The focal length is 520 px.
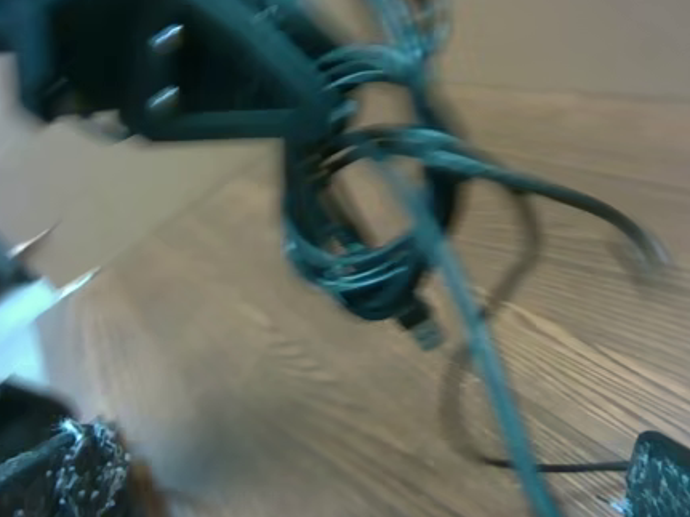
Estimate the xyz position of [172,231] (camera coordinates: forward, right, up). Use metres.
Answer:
(0.929, -0.300, 0.047)

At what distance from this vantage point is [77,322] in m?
0.81

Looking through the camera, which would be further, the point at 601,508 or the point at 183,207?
the point at 183,207

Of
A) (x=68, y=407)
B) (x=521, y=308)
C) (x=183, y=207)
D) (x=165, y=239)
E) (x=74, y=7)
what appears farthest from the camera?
(x=183, y=207)

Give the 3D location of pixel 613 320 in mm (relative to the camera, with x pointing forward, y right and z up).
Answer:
(417, 224, -52)

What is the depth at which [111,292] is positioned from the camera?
0.84 m

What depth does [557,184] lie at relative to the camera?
0.58 meters

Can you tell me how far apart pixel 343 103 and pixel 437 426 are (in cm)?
31.4

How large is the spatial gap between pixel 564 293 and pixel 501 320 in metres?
0.06

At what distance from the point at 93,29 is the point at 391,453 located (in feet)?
1.15

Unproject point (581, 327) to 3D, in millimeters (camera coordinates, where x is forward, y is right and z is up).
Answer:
(426, 201, -58)

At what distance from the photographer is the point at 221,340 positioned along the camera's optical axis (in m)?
0.62

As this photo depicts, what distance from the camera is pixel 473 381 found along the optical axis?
1.416ft

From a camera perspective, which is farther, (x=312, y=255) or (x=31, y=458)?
(x=312, y=255)

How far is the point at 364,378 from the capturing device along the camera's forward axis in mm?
483

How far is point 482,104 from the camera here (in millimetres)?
816

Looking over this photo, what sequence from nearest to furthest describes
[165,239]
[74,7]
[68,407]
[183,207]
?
[74,7], [68,407], [165,239], [183,207]

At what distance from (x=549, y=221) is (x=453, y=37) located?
46.6 cm

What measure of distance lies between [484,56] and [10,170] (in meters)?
0.76

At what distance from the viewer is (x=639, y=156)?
0.56 meters

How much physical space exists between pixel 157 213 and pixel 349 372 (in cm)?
60.8

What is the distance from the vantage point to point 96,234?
92.2 centimetres

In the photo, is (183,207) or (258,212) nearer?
(258,212)
